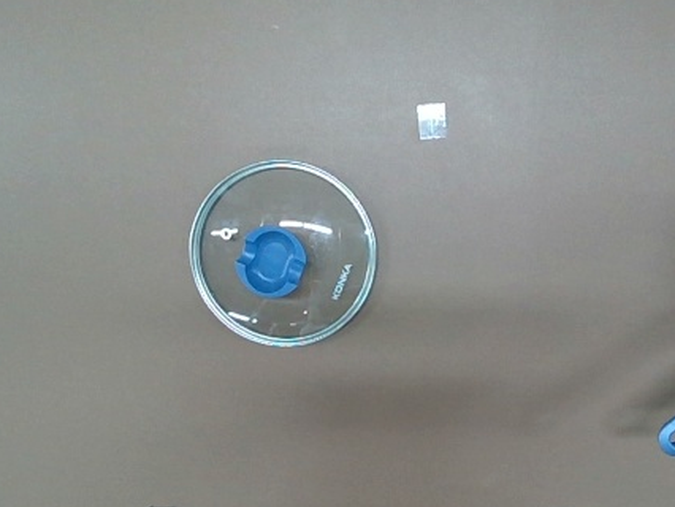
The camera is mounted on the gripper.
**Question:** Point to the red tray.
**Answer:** Not found

**Question:** How far from pixel (385, 457) is pixel (414, 171) (centimetres)? Number only.
**Answer:** 27.4

